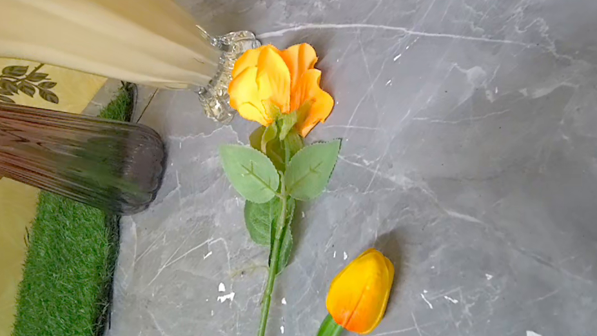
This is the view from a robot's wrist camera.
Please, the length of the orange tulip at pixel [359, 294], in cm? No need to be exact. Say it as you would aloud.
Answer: four centimetres
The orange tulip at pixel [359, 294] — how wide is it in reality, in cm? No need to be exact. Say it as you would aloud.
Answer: three centimetres
